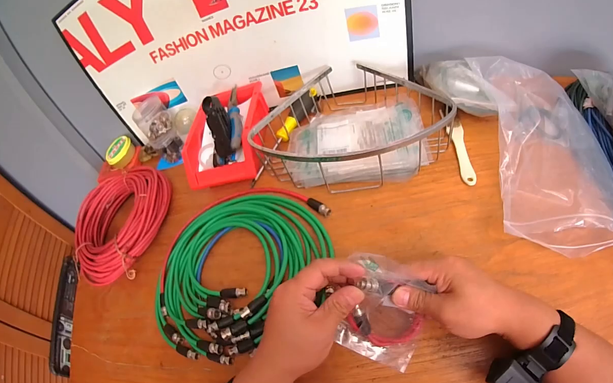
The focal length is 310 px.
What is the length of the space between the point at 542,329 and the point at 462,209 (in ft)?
0.68

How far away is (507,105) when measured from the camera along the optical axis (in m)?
0.39

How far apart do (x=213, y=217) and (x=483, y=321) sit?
396 millimetres

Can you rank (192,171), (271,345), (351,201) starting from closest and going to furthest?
(271,345) < (351,201) < (192,171)

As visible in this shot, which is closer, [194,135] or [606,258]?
[606,258]

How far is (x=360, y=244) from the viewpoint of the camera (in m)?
0.39

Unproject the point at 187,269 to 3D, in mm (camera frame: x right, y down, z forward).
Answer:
(-184, 112, 441)

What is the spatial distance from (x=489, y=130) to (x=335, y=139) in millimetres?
251

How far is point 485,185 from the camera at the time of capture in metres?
0.39

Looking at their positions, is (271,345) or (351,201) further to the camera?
(351,201)

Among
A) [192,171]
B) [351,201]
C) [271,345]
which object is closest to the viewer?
[271,345]

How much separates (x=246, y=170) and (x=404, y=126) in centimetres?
25.0

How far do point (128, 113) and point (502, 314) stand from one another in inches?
27.85

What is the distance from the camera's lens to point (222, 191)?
53.4 cm

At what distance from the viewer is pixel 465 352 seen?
28.2 centimetres

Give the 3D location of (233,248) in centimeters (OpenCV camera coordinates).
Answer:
(-10.9, 8.1, 45.0)

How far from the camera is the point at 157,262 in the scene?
481 millimetres

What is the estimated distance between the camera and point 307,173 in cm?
45.0

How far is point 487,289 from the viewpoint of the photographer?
0.780 ft

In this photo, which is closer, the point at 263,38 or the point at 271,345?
the point at 271,345

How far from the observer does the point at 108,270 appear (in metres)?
0.45

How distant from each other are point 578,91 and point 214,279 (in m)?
0.73

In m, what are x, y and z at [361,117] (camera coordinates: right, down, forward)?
(0.086, -0.122, 0.493)
